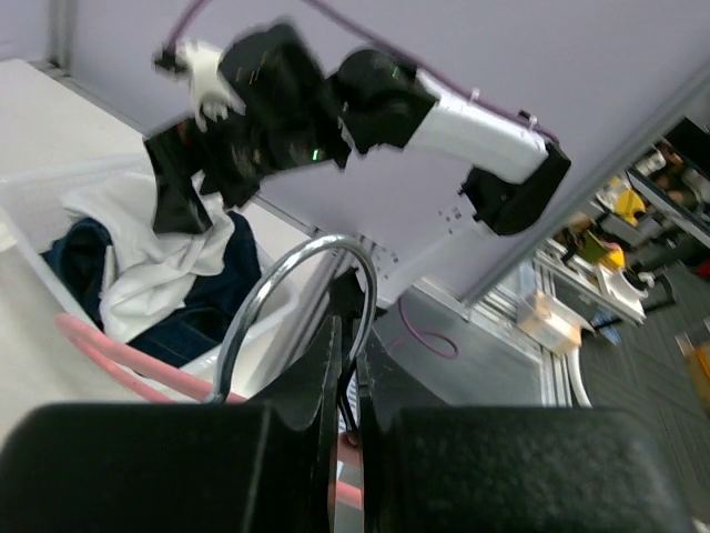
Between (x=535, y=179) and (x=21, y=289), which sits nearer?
(x=535, y=179)

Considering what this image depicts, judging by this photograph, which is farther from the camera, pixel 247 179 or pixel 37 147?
pixel 37 147

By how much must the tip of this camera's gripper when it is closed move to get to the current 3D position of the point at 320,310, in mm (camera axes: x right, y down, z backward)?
(-64, 52, -628)

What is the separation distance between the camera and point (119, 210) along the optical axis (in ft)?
1.593

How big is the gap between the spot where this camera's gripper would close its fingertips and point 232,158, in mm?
302

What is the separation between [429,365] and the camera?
81.0cm

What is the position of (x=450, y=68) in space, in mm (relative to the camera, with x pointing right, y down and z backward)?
(159, -340, -723)

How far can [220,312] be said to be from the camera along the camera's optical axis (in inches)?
22.93

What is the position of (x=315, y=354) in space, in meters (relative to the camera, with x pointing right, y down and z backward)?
(-0.010, 0.021, -0.110)

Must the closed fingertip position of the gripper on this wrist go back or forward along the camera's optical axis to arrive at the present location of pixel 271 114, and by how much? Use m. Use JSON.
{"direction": "forward", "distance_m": 0.193}

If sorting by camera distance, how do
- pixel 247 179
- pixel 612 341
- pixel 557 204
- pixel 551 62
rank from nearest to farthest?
1. pixel 247 179
2. pixel 551 62
3. pixel 557 204
4. pixel 612 341

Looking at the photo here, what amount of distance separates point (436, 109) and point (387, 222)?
55.9 centimetres

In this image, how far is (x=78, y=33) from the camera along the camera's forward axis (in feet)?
2.864

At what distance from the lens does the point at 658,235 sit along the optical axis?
0.912 meters

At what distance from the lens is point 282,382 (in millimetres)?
91

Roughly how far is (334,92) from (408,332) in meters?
0.572

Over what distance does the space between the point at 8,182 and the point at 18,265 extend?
0.367 ft

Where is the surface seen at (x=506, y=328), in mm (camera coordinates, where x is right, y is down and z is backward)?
(350, 134, -1008)

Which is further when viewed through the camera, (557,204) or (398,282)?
(557,204)

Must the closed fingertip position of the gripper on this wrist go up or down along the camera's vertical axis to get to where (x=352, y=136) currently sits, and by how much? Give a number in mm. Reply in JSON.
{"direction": "up", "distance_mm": 134}

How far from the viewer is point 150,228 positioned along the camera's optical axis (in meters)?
0.495

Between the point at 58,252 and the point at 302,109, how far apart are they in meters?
0.341

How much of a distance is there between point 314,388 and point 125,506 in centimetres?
5.8

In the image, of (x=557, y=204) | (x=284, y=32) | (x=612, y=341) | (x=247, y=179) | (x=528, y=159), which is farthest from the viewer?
(x=612, y=341)

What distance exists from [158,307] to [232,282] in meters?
0.123

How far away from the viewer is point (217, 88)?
38.1cm

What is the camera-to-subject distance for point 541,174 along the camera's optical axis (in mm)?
479
